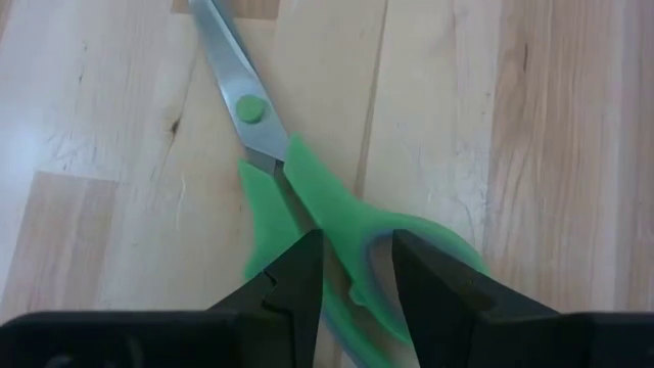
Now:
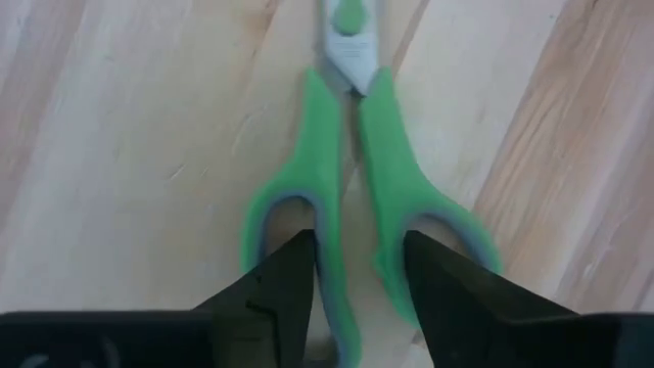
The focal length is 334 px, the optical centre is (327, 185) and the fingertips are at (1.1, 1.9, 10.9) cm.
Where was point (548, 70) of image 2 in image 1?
[504, 140]
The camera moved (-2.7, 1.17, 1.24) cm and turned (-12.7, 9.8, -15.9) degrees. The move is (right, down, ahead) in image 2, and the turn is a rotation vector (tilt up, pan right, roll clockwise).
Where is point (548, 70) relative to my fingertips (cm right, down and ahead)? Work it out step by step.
Same point in image 1: (504, 140)
Lens distortion: small
Without the rotation = (504, 140) rotated by (12.7, -9.8, 15.9) degrees = (457, 110)
Disparity in x = 457 - 548 = -91 px
Pixels from centre = 457 - 327 = 130 px
Depth = (focal length * move right - pixels from centre * move ahead) / disparity = (334 * (-2.7) - 130 * 1.24) / (-91) = (-901.8 - 161.2) / (-91) = -1063 / (-91) = 11.7 cm
Right of the camera ≈ 7.9 cm
Down from the camera ≈ -4.1 cm
From the fingertips = (right, down, depth) - fingertips = (7.9, -4.1, 11.7) - (1.1, 1.9, 10.9) = (6.8, -6.0, 0.8) cm
Is that point where the fingertips would close? no
